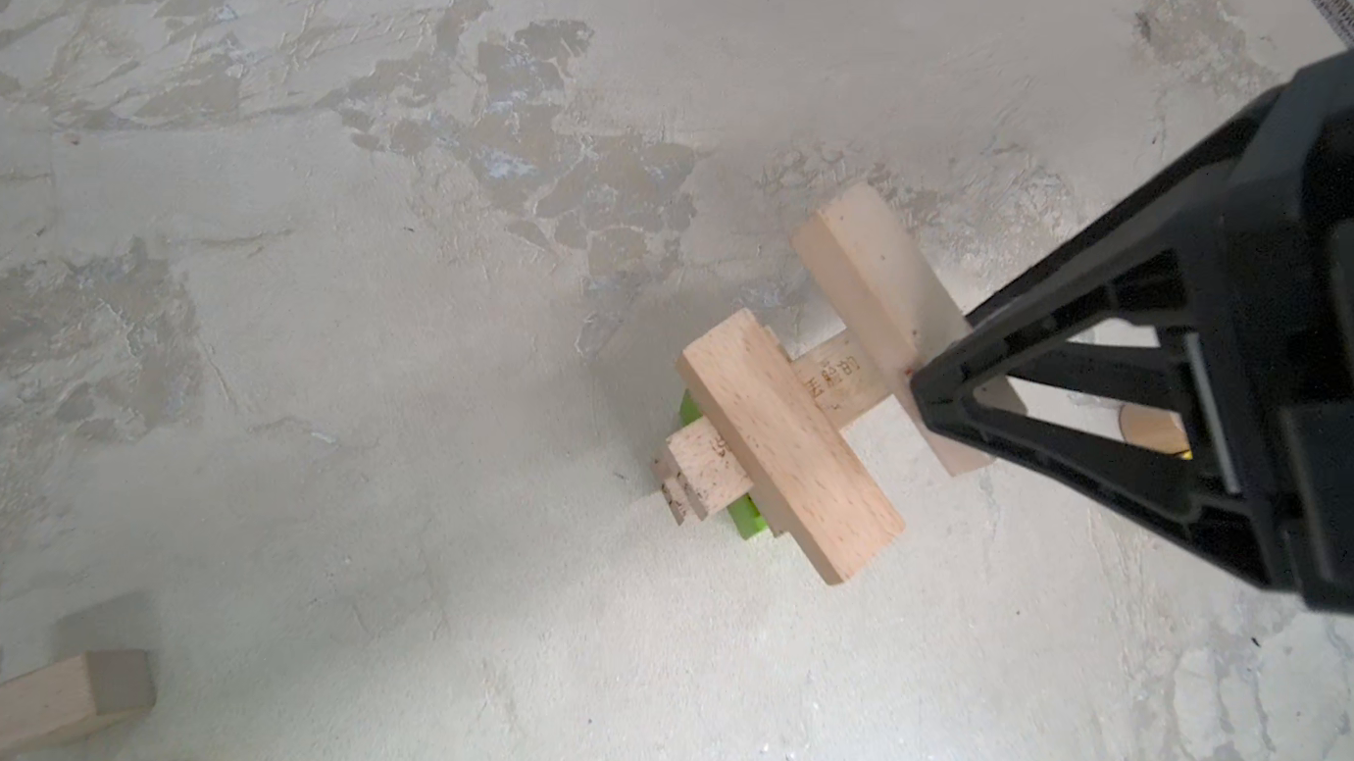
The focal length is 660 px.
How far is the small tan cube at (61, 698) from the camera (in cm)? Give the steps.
Physical size ≈ 2.2 cm
Edges: (51, 665), (74, 737)
Apparent size = √((74 − 51)² + (737 − 665)²) = 76 px
Depth = focal length × physical size / apparent size = 660 × 2.2 / 76 = 19.1 cm
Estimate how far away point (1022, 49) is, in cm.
38.9
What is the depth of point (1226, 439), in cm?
10.4
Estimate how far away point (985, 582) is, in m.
0.293
